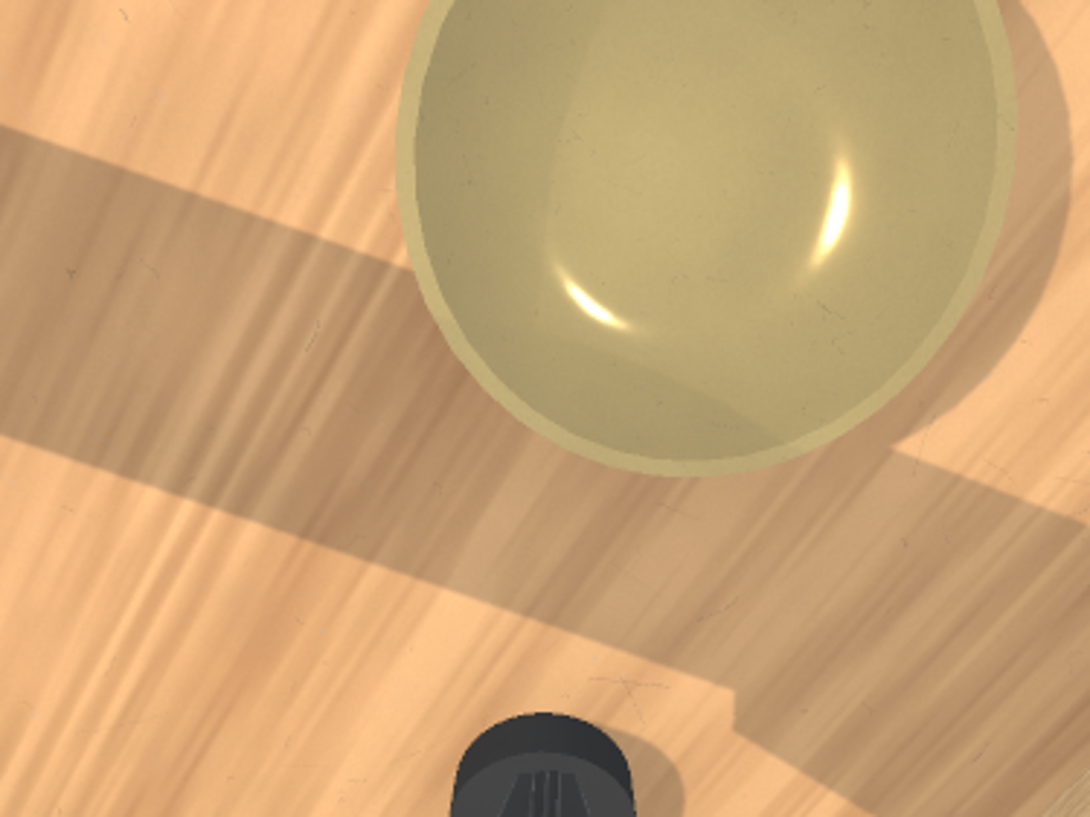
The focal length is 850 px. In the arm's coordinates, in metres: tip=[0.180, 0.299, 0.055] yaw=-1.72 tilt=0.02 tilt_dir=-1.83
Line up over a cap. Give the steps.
Cap: at (530, 751)
Where the gripper would land: (550, 642)
Error right in the image ≈ -0.005 m
Error up in the image ≈ -0.019 m
Image right, in the arm's axes = (cos(yaw), sin(yaw)) = (cos(-1.72), sin(-1.72)) = (-0.149, -0.989)
Image up, in the arm's axes = (-sin(yaw), cos(yaw)) = (0.989, -0.149)
Move = error right × image right + error up × image up = -0.005 × (-0.149, -0.989) + (-0.019) × (0.989, -0.149) = (-0.018, 0.008) m
Goal = tip + move = (0.180, 0.299) + (-0.018, 0.008) = (0.162, 0.307) m
Distance to move = √((-0.018)² + 0.008²) = 0.01970 m
Lined up already (within 0.02 m)? 0.01970 < 0.02, so yes
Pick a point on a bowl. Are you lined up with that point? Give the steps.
Bowl: at (701, 210)
Where the gripper would land: (550, 642)
Error right in the image ≈ 0.031 m
Error up in the image ≈ 0.092 m
Image right, in the arm's axes = (cos(yaw), sin(yaw)) = (cos(-1.72), sin(-1.72)) = (-0.149, -0.989)
Image up, in the arm's axes = (-sin(yaw), cos(yaw)) = (0.989, -0.149)
Move = error right × image right + error up × image up = 0.031 × (-0.149, -0.989) + 0.092 × (0.989, -0.149) = (0.086, -0.044) m
Goal = tip + move = (0.180, 0.299) + (0.086, -0.044) = (0.266, 0.255) m
Distance to move = √(0.086² + (-0.044)²) = 0.097 m
Lined up (within 0.02 m)? 0.097 ≥ 0.02, so no
